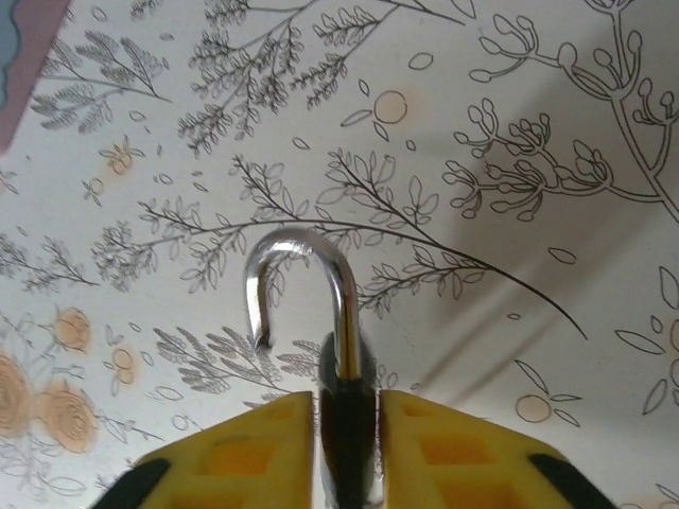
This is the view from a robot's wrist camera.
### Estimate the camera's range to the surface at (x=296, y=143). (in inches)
4.8 inches

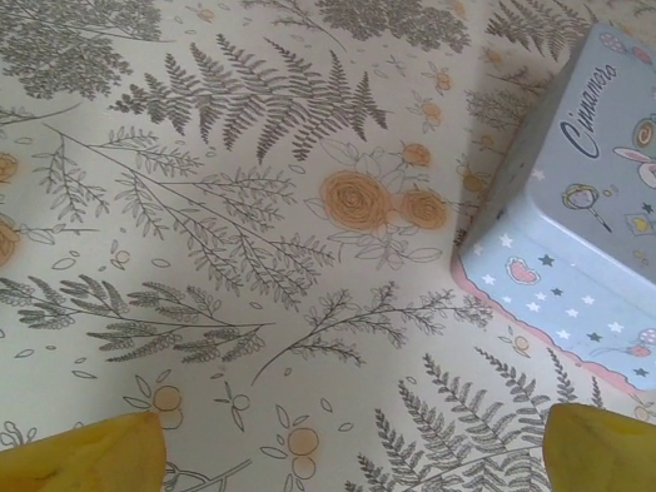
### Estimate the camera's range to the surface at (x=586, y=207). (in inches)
8.0 inches

